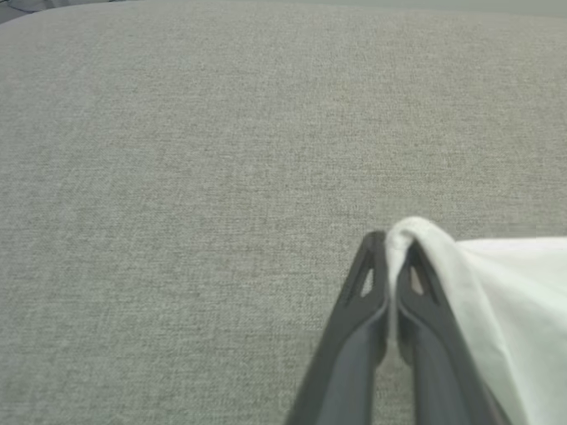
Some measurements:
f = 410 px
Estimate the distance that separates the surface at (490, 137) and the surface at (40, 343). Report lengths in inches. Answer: 9
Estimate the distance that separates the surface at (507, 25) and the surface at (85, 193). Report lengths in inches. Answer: 13
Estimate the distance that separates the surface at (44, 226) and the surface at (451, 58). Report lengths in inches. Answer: 10
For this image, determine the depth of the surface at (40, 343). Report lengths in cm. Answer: 16
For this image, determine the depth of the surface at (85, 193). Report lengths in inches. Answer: 8
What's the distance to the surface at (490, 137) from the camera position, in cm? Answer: 20
